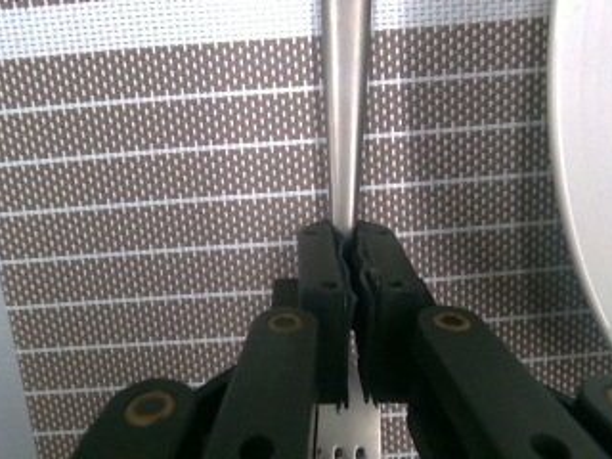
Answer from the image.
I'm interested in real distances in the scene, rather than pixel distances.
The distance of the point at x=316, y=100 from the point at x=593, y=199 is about 6.2 centimetres.
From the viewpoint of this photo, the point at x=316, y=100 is 10.1 centimetres away.
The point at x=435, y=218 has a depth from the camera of 10.9 centimetres.
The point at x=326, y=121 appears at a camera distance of 9.8 centimetres.
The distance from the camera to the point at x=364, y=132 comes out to 10.1 centimetres.
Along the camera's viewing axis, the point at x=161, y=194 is 10.7 centimetres out.
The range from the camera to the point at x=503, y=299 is 11.3 centimetres.
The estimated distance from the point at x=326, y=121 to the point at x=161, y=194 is 4.6 centimetres.
